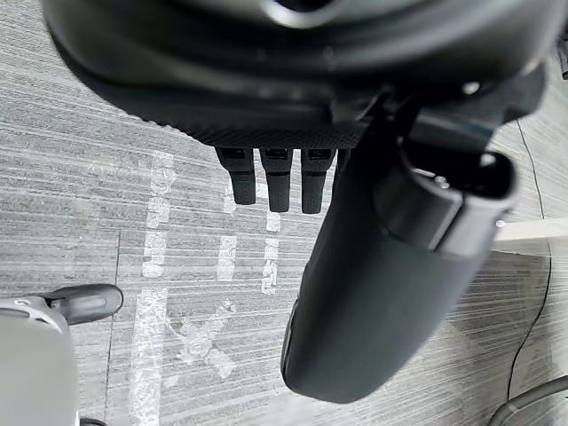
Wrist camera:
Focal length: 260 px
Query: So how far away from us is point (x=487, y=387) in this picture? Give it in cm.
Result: 106.7 cm
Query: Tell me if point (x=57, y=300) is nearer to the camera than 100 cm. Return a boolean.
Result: True
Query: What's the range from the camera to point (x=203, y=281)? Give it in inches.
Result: 23.8 in
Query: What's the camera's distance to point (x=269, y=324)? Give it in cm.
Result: 67.3 cm
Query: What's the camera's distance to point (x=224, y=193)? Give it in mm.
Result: 643 mm
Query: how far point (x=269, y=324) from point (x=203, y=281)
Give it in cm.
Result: 20.2 cm
